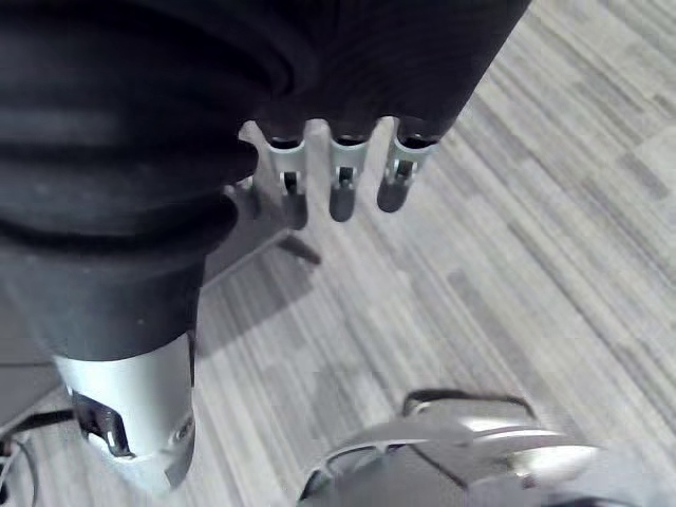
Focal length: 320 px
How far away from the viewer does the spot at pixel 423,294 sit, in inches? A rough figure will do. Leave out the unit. 23
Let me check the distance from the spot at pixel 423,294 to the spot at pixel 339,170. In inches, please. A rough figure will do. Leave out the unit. 19
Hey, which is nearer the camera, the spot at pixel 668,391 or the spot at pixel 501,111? spot at pixel 668,391
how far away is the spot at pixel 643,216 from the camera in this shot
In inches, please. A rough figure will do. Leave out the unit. 20
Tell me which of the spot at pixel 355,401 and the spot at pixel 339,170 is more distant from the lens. spot at pixel 355,401
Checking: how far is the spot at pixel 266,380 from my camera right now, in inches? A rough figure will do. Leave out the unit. 25
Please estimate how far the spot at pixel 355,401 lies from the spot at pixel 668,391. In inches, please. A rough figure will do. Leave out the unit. 18
